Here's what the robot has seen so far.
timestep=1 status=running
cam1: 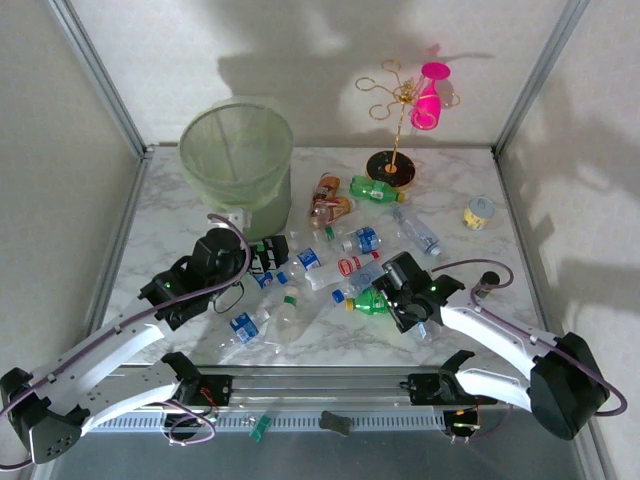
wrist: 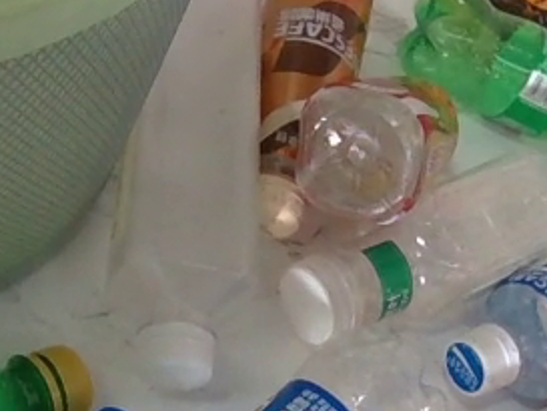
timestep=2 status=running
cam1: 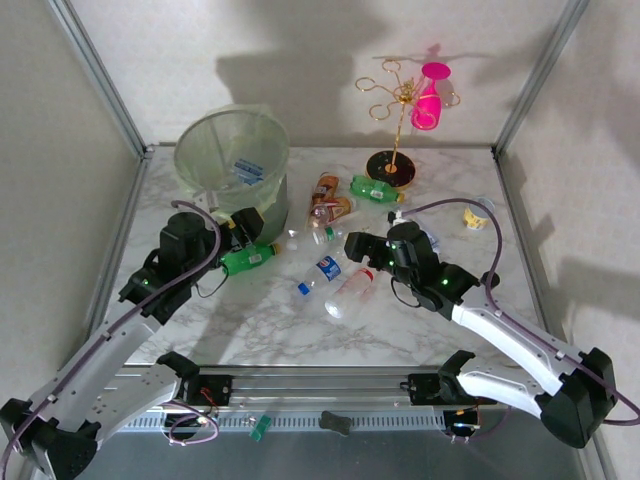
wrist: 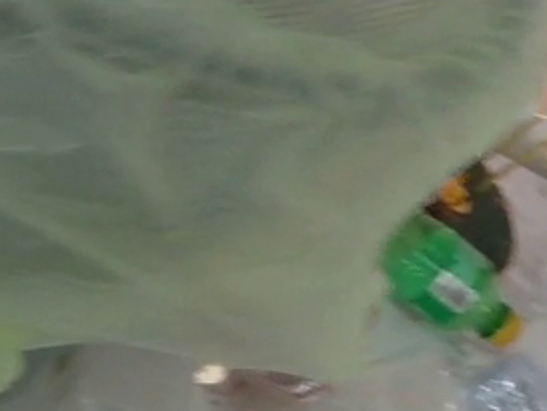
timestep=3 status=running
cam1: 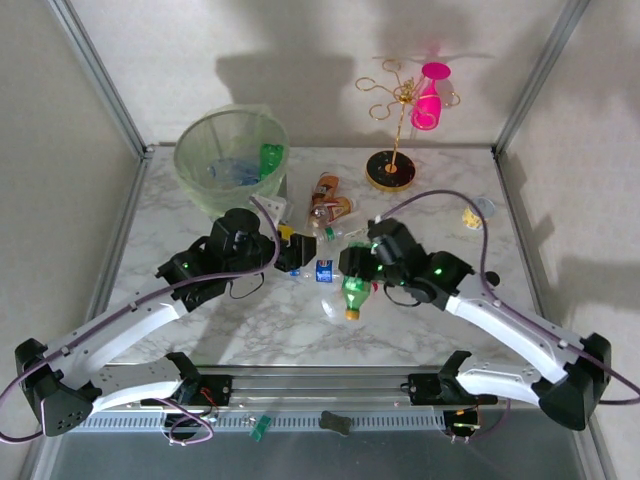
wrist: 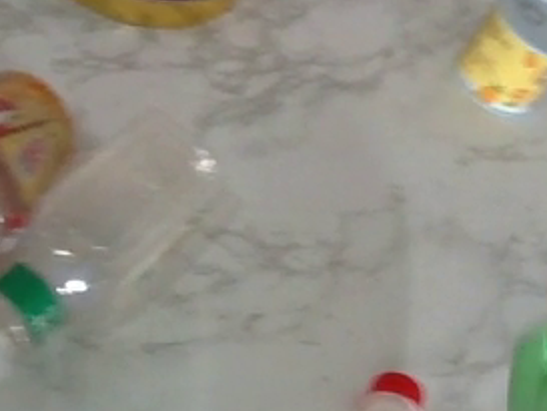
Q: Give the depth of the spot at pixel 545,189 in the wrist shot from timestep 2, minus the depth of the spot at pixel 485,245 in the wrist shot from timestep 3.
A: 27.2cm.
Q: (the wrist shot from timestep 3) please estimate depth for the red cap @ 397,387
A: 39.9cm.
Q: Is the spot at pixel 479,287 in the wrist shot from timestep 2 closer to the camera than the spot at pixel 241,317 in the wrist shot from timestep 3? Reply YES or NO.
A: NO.
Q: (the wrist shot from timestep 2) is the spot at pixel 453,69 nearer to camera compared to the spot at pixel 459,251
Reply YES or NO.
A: YES.
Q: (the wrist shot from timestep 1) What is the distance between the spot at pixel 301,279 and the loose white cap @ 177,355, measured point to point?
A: 6.9cm.
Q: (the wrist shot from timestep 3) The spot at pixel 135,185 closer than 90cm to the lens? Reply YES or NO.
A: YES.
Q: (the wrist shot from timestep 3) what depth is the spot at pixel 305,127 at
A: 52.8cm.
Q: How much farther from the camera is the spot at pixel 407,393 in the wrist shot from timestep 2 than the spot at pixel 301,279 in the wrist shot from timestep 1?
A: 17.4cm.
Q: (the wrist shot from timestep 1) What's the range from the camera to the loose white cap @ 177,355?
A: 30.2cm.
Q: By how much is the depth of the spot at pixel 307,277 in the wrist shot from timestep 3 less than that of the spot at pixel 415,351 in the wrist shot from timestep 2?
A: 8.8cm.
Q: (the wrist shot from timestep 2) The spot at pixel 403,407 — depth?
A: 50.7cm.
